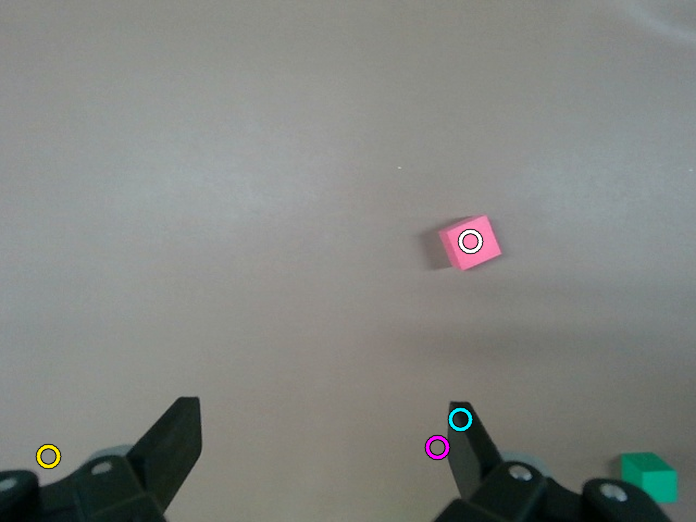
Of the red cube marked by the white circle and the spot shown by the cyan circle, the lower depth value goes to the spot shown by the cyan circle.
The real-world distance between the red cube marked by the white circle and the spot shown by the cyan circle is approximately 47.3 centimeters.
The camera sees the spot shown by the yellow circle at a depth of 68.9 centimeters.
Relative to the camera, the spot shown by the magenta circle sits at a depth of 67.4 centimeters.
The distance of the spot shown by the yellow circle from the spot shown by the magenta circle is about 63.9 centimeters.
